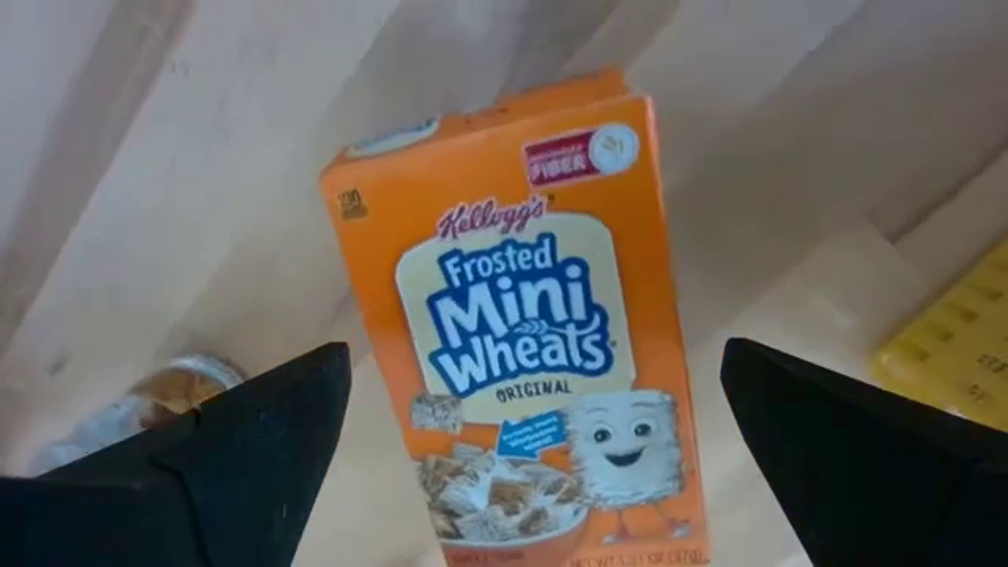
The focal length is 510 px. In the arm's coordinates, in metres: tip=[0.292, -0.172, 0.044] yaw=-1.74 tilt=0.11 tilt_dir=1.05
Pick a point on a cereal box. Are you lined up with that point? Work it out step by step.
Cereal box: pixel (528, 315)
Where the gripper would land: (550, 345)
Error right in the image ≈ -0.005 m
Error up in the image ≈ 0.006 m
Image right, in the arm's axes = (cos(yaw), sin(yaw)) = (cos(-1.74), sin(-1.74)) = (-0.168, -0.986)
Image up, in the arm's axes = (-sin(yaw), cos(yaw)) = (0.986, -0.168)
Move = error right × image right + error up × image up = -0.005 × (-0.168, -0.986) + 0.006 × (0.986, -0.168) = (0.007, 0.004) m
Goal = tip + move = (0.292, -0.172) + (0.007, 0.004) = (0.299, -0.168) m
Distance to move = √(0.007² + 0.004²) = 0.008 m
Lined up (within 0.02 m)? 0.008 < 0.02, so yes
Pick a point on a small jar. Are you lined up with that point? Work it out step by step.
Small jar: pixel (150, 400)
Where the gripper would land: (550, 345)
Error right in the image ≈ -0.126 m
Error up in the image ≈ -0.036 m
Image right, in the arm's axes = (cos(yaw), sin(yaw)) = (cos(-1.74), sin(-1.74)) = (-0.168, -0.986)
Image up, in the arm's axes = (-sin(yaw), cos(yaw)) = (0.986, -0.168)
Move = error right × image right + error up × image up = -0.126 × (-0.168, -0.986) + (-0.036) × (0.986, -0.168) = (-0.014, 0.130) m
Goal = tip + move = (0.292, -0.172) + (-0.014, 0.130) = (0.278, -0.042) m
Distance to move = √((-0.014)² + 0.130²) = 0.131 m
Lined up (within 0.02 m)? 0.131 ≥ 0.02, so no
